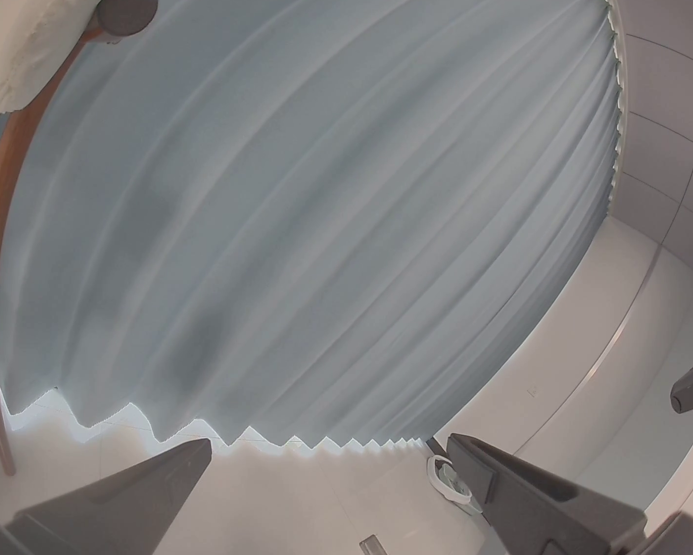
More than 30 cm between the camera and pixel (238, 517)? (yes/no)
yes
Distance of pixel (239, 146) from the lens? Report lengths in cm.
29.9
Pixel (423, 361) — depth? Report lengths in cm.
91.5
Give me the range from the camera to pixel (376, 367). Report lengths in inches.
30.9
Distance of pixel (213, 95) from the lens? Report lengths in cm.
27.7
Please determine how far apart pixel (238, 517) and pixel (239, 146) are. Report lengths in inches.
31.3
